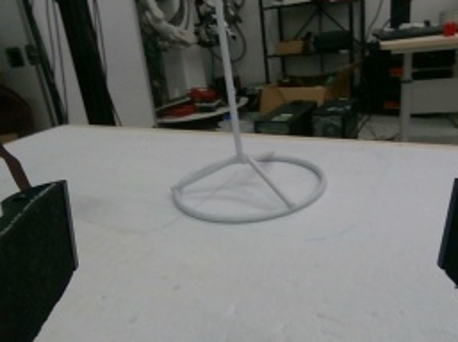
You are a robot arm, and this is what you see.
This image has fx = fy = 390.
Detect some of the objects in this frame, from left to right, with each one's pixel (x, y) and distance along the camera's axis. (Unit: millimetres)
1. cardboard box: [284, 47]; 3276 mm
2. cardboard box: [323, 88]; 2544 mm

